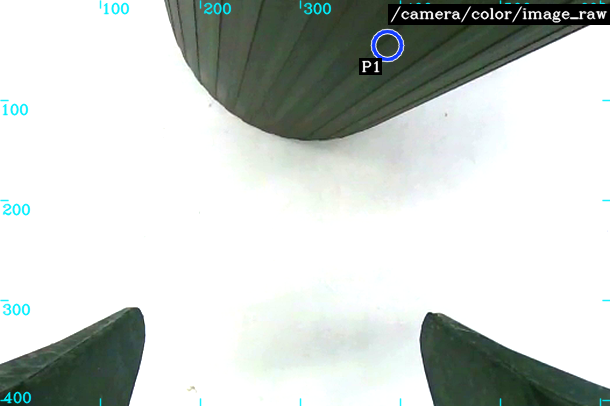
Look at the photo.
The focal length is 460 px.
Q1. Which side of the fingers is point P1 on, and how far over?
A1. Right by 1.3 inches

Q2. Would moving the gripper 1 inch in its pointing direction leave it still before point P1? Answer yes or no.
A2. Yes

